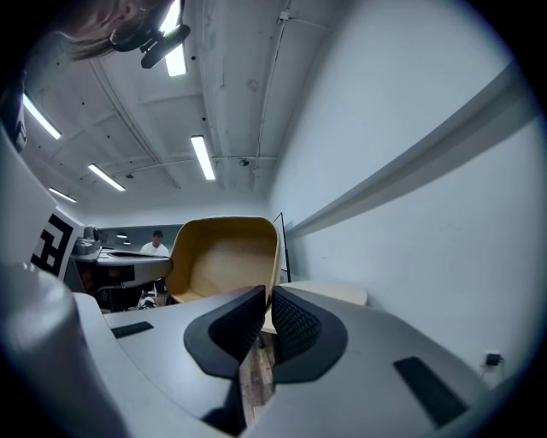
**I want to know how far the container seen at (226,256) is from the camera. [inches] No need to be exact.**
~7 in

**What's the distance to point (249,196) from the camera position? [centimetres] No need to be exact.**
~398 cm

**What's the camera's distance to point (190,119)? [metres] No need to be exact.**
~1.65 m

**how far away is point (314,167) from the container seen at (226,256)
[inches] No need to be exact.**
~55 in

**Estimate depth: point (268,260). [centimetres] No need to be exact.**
~15 cm

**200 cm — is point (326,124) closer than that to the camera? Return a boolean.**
True

